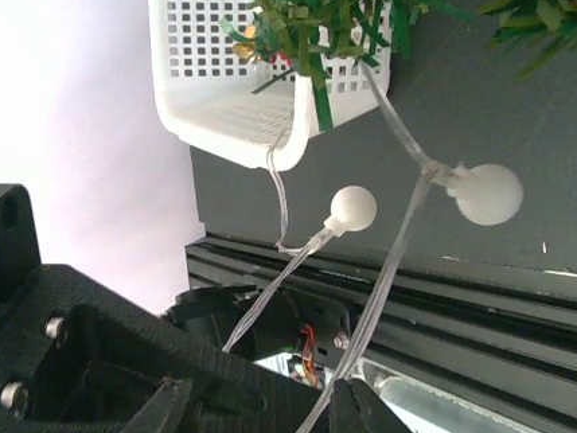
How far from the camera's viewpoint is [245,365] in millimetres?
122

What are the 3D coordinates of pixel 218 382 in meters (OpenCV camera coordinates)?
(-0.016, 0.038, 0.118)

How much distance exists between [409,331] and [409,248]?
6.6 centimetres

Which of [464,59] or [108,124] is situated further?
[108,124]

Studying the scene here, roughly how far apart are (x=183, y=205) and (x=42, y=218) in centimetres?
20.7

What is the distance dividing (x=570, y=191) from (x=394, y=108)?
14.2 centimetres

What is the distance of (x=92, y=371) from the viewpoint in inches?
5.02

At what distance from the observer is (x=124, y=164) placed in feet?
2.481

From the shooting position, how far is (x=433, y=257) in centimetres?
39.3

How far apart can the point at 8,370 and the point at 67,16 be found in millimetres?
725

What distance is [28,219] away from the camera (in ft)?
0.411

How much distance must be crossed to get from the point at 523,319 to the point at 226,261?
41.9cm

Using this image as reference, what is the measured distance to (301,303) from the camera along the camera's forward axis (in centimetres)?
52.3

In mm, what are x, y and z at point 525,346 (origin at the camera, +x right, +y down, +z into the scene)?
(146, 80, 334)

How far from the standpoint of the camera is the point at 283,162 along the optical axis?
0.342 m

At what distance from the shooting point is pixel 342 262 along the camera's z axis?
48.5 cm

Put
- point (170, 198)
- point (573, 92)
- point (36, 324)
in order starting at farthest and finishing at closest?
point (170, 198) → point (573, 92) → point (36, 324)

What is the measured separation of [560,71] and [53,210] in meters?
0.632

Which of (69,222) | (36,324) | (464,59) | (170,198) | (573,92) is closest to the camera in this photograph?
(36,324)

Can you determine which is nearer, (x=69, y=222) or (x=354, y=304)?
(x=354, y=304)

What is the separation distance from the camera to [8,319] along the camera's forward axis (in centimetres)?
10.9

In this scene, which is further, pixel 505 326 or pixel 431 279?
pixel 431 279

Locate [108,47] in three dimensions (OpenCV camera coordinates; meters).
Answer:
(-0.258, -0.241, 0.736)
